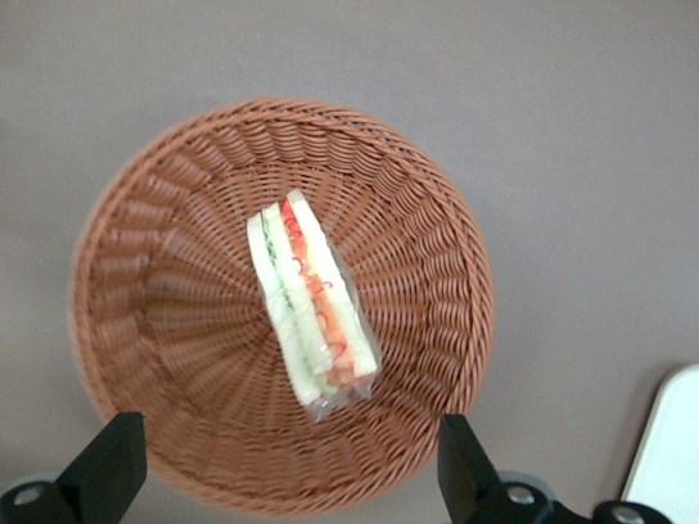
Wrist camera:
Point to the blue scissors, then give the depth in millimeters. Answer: I can't spot any blue scissors.
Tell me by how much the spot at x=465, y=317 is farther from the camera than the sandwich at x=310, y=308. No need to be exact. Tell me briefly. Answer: Depth difference is 61 millimeters.
